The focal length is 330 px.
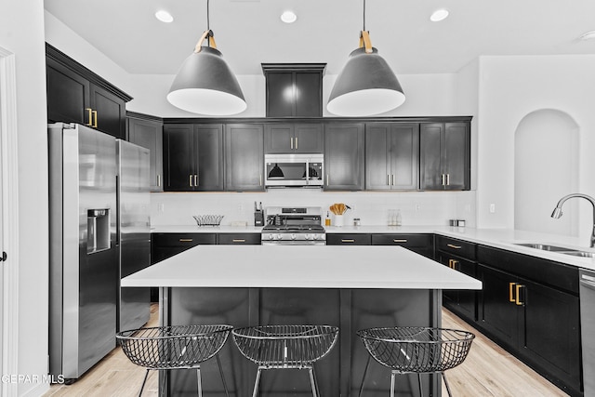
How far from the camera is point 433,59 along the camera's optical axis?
422cm

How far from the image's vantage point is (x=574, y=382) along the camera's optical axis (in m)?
2.13

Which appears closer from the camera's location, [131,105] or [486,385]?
[486,385]

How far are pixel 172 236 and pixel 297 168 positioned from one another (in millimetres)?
1823

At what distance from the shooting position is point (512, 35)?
3.62 m

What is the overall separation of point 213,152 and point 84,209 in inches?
86.0

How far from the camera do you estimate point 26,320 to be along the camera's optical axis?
213 centimetres

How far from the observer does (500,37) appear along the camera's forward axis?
367cm

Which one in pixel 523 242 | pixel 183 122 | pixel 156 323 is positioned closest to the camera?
pixel 523 242

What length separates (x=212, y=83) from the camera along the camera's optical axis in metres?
1.64

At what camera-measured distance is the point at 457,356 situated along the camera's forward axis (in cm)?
147

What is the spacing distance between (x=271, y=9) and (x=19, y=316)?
10.2 feet

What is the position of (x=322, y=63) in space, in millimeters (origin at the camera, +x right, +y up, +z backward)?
(320, 1749, -4301)

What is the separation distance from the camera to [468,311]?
342 cm

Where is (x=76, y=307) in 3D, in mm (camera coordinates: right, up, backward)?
(-1572, -774, -2359)

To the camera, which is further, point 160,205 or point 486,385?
point 160,205

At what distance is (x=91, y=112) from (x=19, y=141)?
35.4 inches

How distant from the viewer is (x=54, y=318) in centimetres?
235

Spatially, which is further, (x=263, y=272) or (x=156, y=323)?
(x=156, y=323)

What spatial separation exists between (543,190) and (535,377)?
2716 millimetres

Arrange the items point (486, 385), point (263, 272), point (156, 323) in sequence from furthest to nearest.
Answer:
point (156, 323), point (486, 385), point (263, 272)

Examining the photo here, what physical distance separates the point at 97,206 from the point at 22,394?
1281 mm

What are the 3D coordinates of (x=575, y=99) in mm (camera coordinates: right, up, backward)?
(3382, 1201, -4039)
